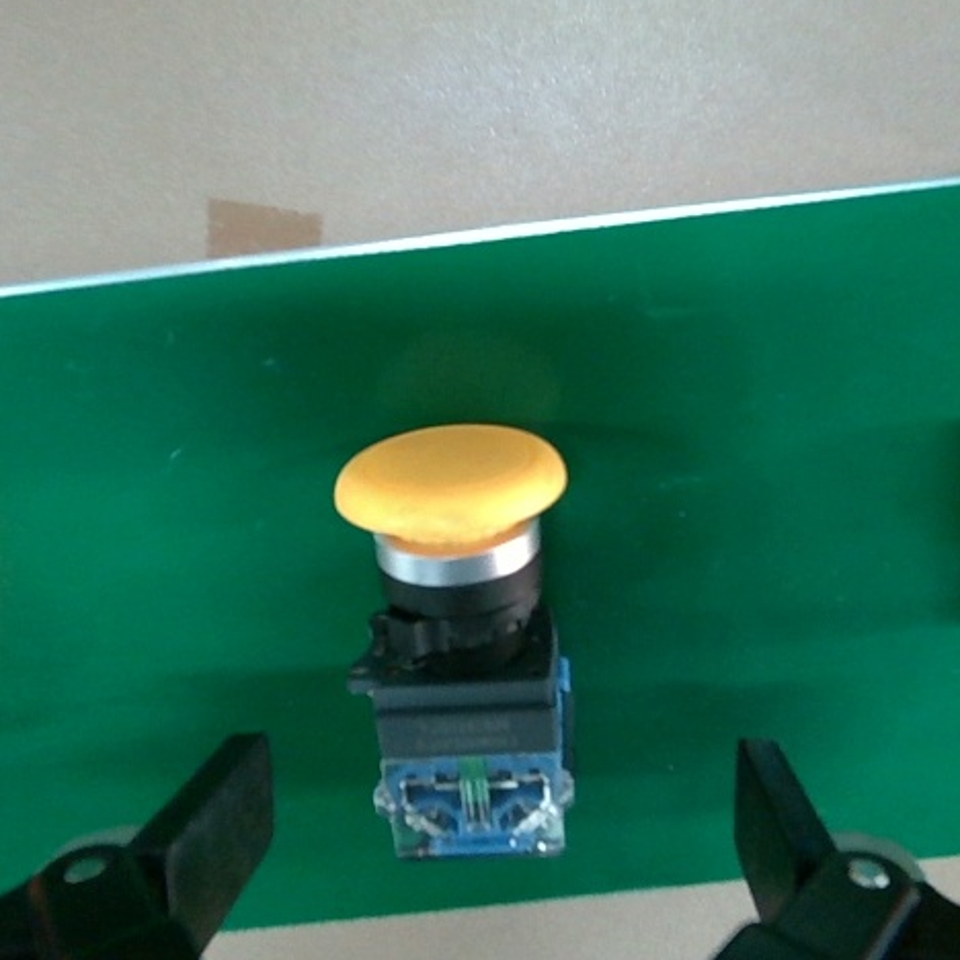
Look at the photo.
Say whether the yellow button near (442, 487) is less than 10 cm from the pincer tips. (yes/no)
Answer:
yes
